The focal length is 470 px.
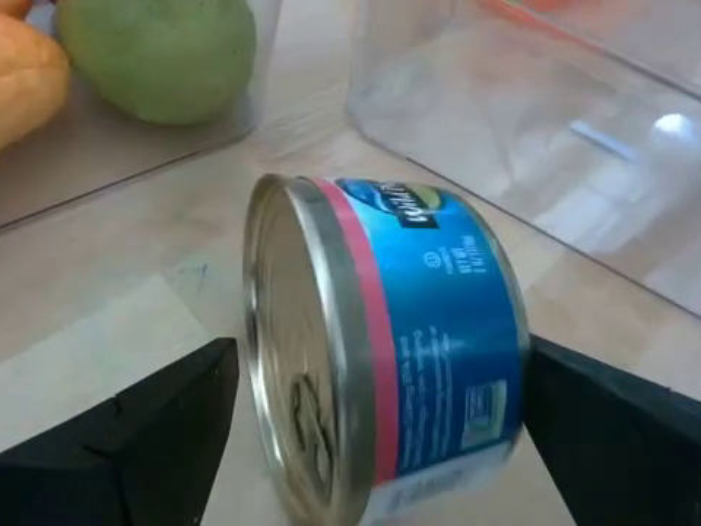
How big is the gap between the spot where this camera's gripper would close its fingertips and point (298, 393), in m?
0.020

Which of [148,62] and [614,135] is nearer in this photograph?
[148,62]

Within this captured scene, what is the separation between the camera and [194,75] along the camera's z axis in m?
0.176

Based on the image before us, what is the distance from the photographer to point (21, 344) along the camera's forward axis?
0.472 ft

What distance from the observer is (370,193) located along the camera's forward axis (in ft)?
0.338

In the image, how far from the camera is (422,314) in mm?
88

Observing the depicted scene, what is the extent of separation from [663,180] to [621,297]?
9.4 centimetres

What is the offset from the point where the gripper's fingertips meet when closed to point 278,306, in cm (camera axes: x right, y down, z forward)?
(-2.3, -0.9, 1.0)

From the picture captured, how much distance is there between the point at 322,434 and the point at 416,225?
1.84 inches

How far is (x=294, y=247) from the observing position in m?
0.101

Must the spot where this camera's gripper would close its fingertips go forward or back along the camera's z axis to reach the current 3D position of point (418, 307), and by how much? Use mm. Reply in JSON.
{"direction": "back", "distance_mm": 22}

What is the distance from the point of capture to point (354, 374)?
83 millimetres

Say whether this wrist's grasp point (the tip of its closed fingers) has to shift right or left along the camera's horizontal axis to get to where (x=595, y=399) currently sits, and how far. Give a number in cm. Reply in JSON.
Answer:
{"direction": "right", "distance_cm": 3.5}

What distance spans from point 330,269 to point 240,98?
16.8 cm

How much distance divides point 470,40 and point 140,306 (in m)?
0.256

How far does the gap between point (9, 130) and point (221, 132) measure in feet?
0.270

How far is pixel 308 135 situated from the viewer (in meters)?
0.224

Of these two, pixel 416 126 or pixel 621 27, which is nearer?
pixel 416 126

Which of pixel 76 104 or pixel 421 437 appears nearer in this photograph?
pixel 421 437

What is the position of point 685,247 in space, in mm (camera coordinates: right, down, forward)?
(160, -7, 231)

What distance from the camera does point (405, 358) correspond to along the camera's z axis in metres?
0.085

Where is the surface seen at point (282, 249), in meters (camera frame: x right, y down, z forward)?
(-0.016, -0.003, 0.110)

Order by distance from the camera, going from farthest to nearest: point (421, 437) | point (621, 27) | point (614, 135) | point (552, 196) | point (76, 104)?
point (621, 27)
point (614, 135)
point (552, 196)
point (76, 104)
point (421, 437)

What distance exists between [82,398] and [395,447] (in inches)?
4.10

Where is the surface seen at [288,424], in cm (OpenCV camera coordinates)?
(-1.6, 4.2, 12.3)

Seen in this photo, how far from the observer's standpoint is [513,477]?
153 mm

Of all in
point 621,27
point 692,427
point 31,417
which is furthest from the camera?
point 621,27
